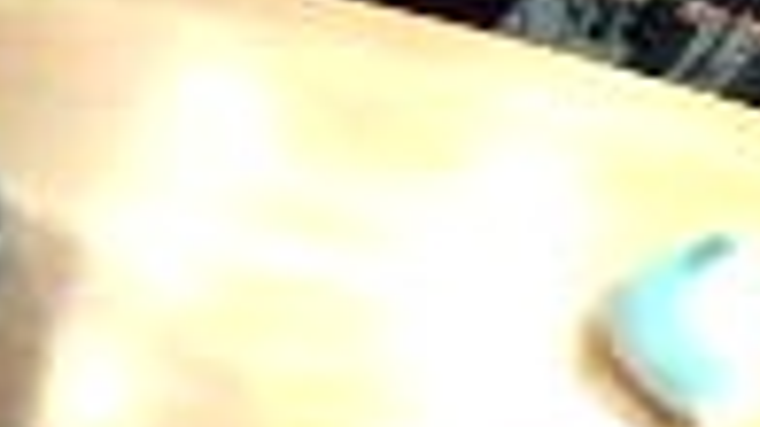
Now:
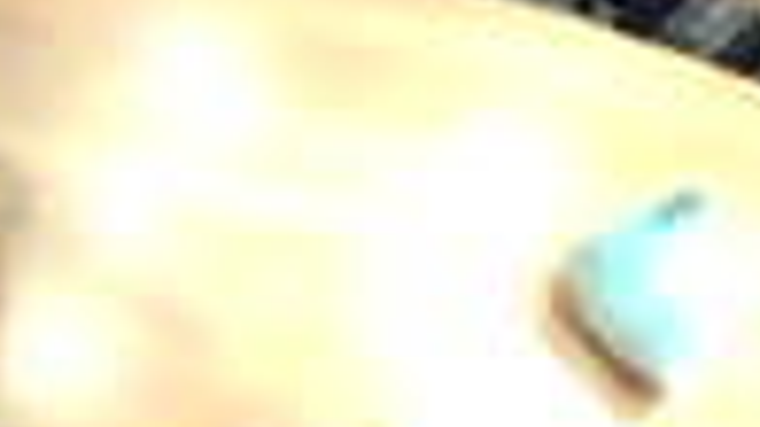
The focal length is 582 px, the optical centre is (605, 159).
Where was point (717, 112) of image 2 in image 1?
[740, 151]
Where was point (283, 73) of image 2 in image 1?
[314, 130]
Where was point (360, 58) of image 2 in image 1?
[389, 112]
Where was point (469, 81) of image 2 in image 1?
[496, 130]
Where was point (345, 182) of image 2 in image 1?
[381, 236]
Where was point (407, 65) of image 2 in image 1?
[435, 117]
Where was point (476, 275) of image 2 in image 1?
[513, 323]
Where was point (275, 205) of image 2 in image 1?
[314, 262]
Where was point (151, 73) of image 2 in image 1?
[185, 134]
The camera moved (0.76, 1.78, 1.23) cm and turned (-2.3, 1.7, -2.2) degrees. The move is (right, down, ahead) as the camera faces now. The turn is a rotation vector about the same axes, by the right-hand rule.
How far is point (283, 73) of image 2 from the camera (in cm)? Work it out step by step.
In image 1: (314, 130)
Lens distortion: too large to triangulate
Estimated depth ≈ 41.5 cm
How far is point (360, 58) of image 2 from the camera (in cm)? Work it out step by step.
In image 1: (389, 112)
Lens distortion: too large to triangulate
Estimated depth ≈ 45.5 cm
